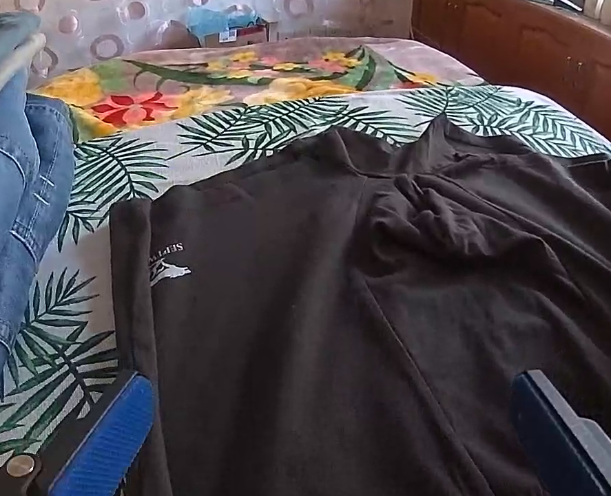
range to the spot at (411, 342) - 7.3 inches.
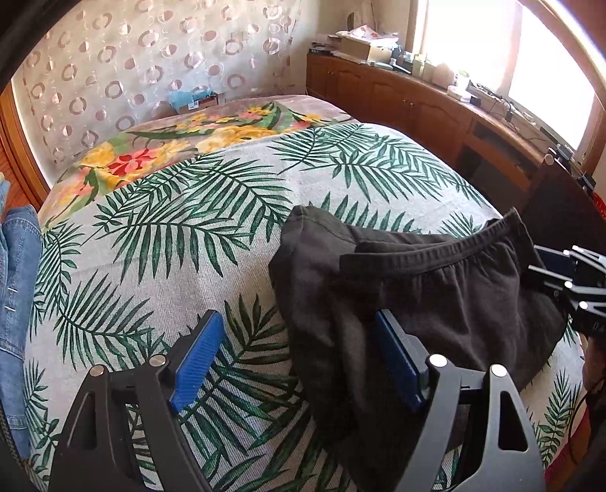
range to the spot at (130, 113) - 45.7 inches.
